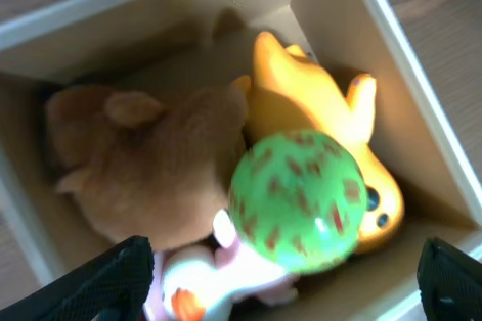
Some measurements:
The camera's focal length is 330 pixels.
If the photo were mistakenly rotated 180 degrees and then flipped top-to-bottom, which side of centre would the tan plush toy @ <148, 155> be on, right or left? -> right
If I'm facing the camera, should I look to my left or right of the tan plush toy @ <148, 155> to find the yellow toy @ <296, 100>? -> left
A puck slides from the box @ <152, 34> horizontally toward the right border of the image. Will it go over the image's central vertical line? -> yes
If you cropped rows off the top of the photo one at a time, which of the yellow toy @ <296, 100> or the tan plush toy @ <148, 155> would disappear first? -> the yellow toy
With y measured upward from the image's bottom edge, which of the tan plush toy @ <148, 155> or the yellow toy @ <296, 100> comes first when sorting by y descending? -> the yellow toy
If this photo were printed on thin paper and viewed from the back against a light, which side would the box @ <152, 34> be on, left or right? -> right
